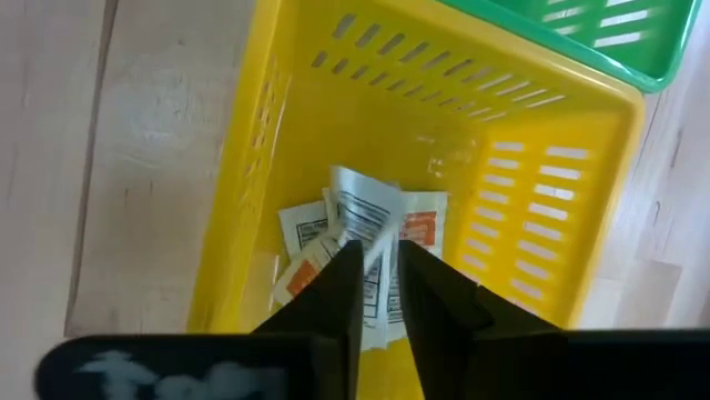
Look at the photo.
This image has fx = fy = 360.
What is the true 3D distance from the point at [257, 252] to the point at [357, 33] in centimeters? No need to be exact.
Somewhere around 8 centimetres.
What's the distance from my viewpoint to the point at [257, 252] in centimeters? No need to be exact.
I'd estimate 14 centimetres.
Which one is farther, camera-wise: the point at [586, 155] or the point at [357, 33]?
The point at [586, 155] is the farther one.
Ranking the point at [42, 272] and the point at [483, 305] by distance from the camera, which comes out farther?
I'd go with the point at [42, 272].
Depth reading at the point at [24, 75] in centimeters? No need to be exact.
Looks like 11 centimetres.
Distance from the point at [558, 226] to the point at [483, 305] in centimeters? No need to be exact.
It's about 7 centimetres.
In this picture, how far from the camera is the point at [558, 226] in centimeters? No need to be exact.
The camera is 12 centimetres from the point at [558, 226].
